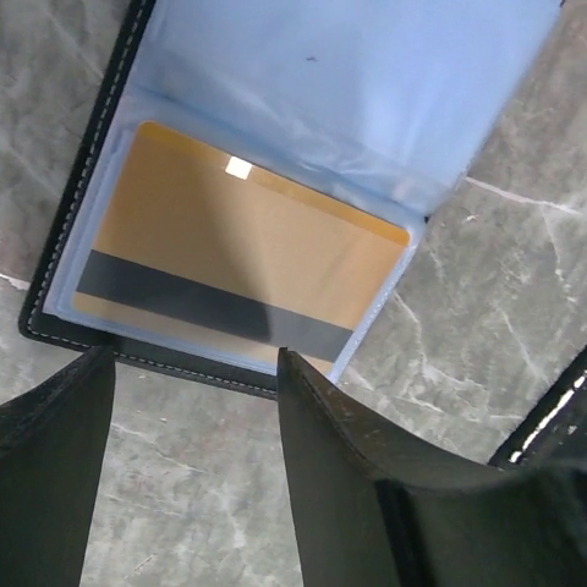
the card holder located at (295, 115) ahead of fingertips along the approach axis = 3.8 cm
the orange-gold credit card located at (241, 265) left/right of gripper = right
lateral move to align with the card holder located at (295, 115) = 2.5 cm to the right
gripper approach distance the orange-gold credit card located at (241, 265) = 1.9 cm
